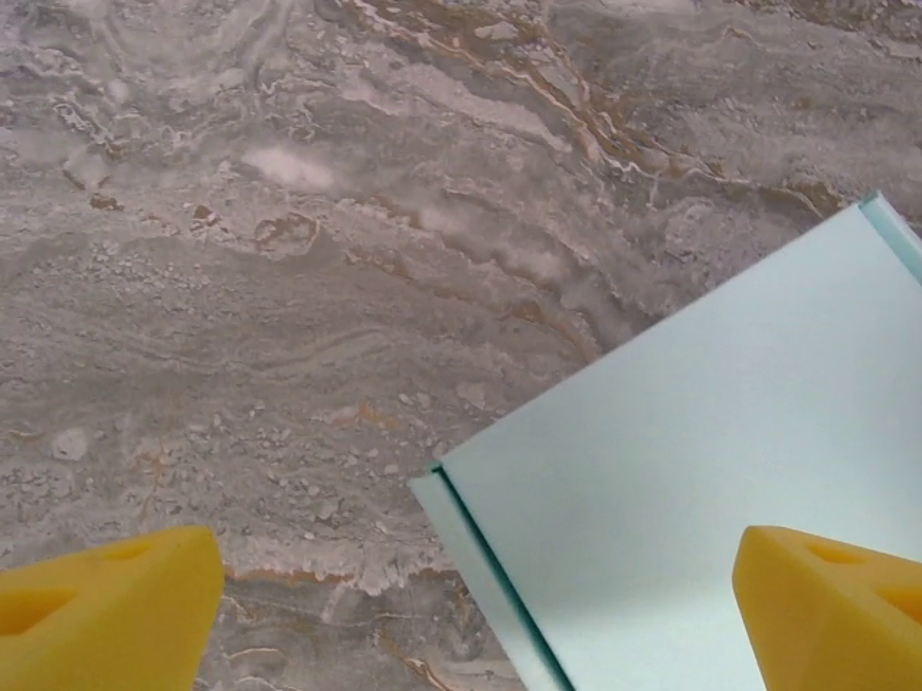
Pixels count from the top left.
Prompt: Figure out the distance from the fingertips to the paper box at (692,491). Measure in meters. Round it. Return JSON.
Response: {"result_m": 0.07}

